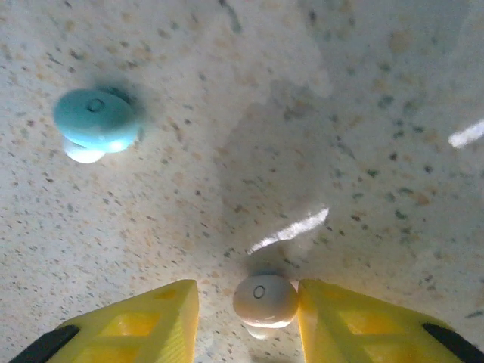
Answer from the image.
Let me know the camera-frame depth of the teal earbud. ~2.9in
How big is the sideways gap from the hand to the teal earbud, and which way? left by 1.5in
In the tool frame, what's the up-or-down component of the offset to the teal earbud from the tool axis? up by 2.1in
